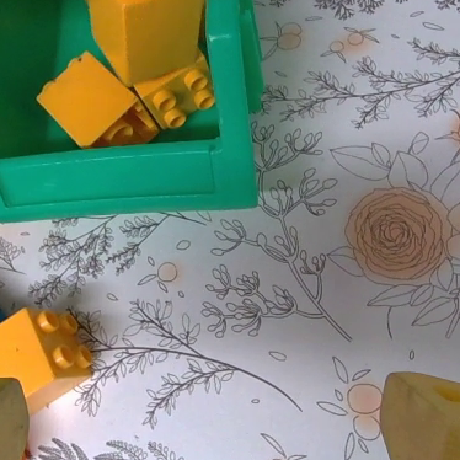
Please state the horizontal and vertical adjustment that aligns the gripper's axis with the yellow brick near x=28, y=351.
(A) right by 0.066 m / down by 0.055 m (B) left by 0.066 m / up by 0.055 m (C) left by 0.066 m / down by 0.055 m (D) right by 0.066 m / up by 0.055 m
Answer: (C) left by 0.066 m / down by 0.055 m
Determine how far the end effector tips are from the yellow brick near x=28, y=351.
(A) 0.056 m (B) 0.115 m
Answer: (B) 0.115 m
